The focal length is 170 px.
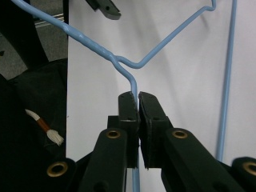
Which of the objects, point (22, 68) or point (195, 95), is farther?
point (22, 68)

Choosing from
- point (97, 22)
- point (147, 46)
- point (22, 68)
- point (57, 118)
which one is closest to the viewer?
point (147, 46)

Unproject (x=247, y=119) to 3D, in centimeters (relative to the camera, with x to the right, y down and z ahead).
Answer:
(10.9, 2.1, 16.2)

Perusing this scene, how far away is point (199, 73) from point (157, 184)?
0.393 feet

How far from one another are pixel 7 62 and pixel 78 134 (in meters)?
1.335

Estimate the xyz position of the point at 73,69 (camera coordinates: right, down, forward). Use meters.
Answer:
(-0.066, -0.033, 0.208)

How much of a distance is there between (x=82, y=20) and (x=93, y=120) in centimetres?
15.5

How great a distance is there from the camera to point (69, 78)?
0.666 ft

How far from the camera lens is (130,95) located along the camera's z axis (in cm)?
9.9

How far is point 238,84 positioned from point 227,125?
0.047 m

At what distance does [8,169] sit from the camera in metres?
0.179

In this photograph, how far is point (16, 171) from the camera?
0.183m

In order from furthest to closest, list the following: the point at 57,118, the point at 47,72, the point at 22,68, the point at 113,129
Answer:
the point at 22,68
the point at 47,72
the point at 57,118
the point at 113,129

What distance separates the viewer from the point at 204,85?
182 mm

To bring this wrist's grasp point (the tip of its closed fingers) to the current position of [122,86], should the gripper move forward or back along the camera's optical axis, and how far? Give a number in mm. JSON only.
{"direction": "forward", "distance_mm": 78}

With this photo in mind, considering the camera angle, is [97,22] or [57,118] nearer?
[97,22]

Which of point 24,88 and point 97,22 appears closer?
point 97,22

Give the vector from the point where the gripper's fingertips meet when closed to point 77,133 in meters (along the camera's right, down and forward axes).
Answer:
(-0.055, 0.029, 0.058)

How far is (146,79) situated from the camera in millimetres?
192

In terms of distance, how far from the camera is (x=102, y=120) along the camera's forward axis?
0.575 feet

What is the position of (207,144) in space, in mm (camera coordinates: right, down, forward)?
(70, 43, 155)

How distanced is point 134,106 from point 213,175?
47 mm

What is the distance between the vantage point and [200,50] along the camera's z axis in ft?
0.665

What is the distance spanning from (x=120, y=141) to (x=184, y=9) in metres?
0.231

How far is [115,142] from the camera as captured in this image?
0.214 ft

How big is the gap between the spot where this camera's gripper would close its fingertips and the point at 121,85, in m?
0.082

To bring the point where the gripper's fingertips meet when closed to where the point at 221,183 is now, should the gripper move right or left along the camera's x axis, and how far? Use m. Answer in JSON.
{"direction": "right", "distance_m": 0.022}
